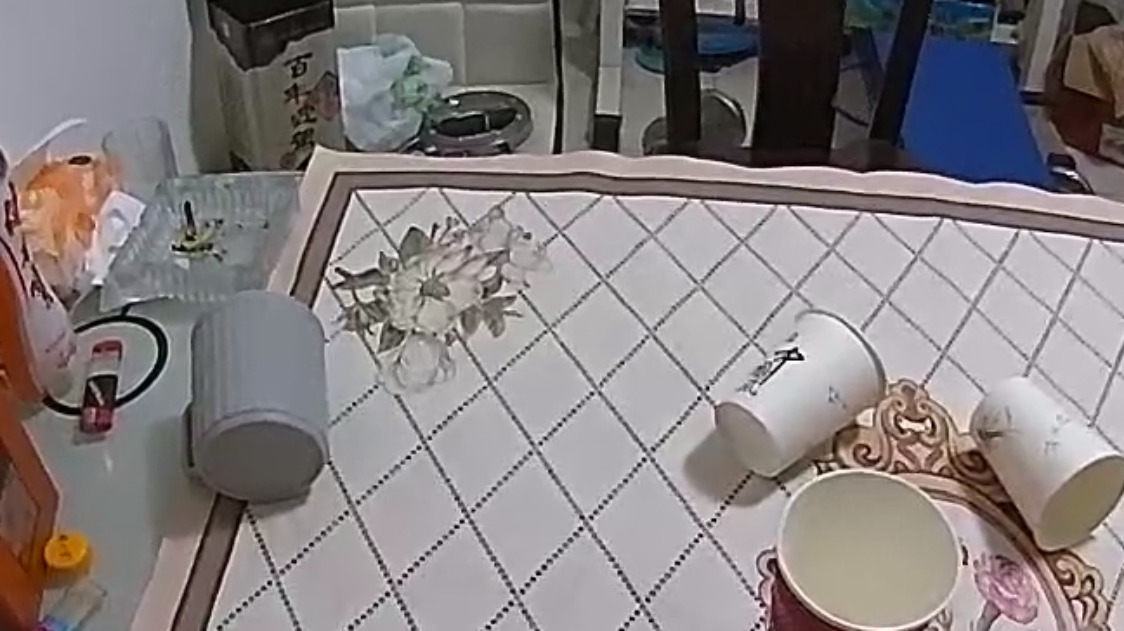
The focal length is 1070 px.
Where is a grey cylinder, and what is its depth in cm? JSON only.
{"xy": [255, 429], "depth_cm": 59.0}
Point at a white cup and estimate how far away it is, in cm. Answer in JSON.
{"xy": [1055, 460], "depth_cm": 53.2}
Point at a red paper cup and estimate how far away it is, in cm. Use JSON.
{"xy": [871, 562], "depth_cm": 45.4}
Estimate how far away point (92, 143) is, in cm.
80.0
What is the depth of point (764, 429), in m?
0.585
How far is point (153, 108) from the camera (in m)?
1.146
